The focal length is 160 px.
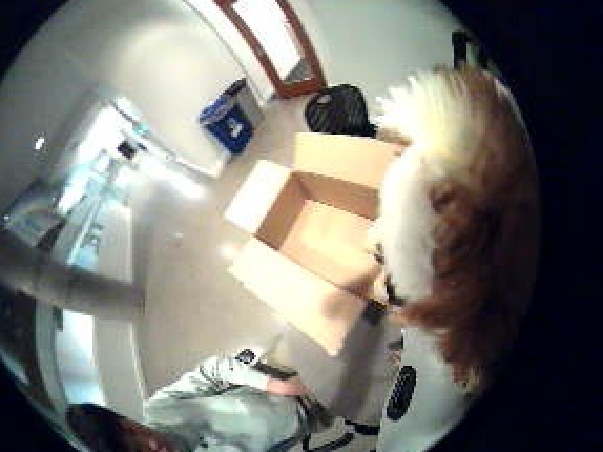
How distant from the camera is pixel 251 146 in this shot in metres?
2.145

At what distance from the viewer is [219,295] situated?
1.370 metres

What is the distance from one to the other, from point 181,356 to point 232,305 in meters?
0.958

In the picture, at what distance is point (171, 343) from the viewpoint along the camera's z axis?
1.212 meters

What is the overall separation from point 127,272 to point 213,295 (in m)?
2.100

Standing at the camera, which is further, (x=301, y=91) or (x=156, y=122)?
(x=301, y=91)

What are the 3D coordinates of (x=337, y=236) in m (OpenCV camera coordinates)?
(0.108, 0.032, 0.498)

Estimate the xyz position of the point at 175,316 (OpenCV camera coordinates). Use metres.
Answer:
(-1.381, 1.090, 1.351)

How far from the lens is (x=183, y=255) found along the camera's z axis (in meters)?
1.670

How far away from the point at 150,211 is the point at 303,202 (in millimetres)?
3437

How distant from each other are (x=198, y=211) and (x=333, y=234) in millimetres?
2047

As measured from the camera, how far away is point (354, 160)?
1.150 feet

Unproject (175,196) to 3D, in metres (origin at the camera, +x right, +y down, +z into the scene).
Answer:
(-2.130, -0.510, 2.216)

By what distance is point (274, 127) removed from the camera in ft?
7.175

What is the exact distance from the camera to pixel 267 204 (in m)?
0.408

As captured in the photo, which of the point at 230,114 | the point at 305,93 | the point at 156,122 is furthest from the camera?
the point at 305,93

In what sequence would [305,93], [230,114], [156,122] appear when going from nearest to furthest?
[156,122] < [230,114] < [305,93]

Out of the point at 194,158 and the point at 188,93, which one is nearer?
the point at 188,93

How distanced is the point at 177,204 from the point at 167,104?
1.550 metres

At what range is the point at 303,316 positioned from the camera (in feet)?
0.927

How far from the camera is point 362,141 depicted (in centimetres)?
32.9

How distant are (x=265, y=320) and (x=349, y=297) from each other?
1192mm
